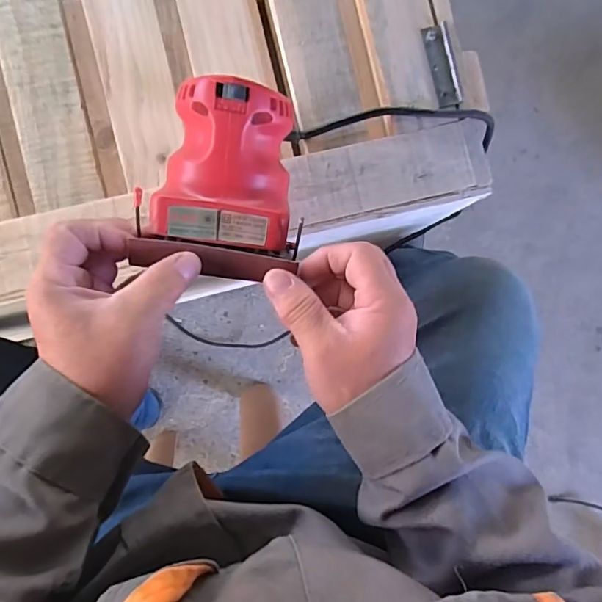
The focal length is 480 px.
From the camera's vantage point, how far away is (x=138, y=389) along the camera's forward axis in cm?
30.5

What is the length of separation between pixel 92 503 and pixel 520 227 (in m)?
0.991

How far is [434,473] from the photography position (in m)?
0.280

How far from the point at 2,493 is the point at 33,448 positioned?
29 millimetres

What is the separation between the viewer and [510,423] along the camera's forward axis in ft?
1.485

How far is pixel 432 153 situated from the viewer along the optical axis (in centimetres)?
43.7

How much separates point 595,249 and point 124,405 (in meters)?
1.048

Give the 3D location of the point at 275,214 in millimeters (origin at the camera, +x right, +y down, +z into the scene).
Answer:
(-17, -57, 321)

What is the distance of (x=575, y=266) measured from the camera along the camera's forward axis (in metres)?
1.031

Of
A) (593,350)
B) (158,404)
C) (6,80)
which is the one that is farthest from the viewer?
(593,350)

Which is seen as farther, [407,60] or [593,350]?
[593,350]

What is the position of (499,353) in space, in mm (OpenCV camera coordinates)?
(189, 50, 462)

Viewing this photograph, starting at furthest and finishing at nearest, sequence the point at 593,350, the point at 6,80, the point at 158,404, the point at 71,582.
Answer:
1. the point at 593,350
2. the point at 158,404
3. the point at 6,80
4. the point at 71,582

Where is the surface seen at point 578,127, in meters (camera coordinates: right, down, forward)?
(0.589, -0.368, 1.027)

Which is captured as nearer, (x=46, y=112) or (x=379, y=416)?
(x=379, y=416)

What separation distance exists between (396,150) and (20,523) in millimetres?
390

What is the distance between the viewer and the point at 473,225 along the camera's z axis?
1032mm

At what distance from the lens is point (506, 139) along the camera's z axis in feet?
3.397

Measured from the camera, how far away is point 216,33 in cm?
44.0

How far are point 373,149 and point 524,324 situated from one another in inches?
9.03

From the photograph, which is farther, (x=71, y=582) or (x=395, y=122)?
(x=395, y=122)

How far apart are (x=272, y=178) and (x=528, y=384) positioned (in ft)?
1.077

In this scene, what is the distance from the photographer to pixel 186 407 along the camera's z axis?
96.3 cm
